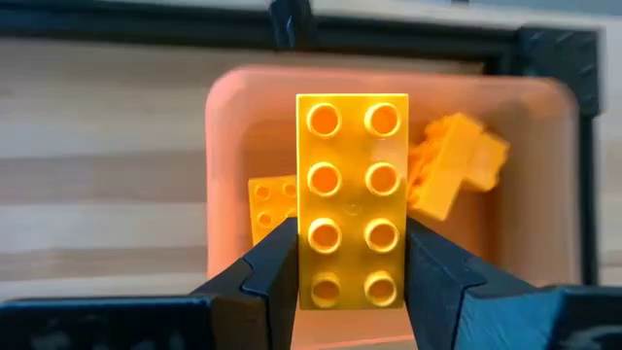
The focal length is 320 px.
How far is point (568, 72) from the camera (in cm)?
21.6
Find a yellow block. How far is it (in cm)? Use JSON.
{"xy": [353, 125], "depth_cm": 8.7}
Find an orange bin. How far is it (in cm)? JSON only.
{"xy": [512, 223], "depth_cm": 21.1}
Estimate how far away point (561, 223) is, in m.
0.181
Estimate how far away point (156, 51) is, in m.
0.199
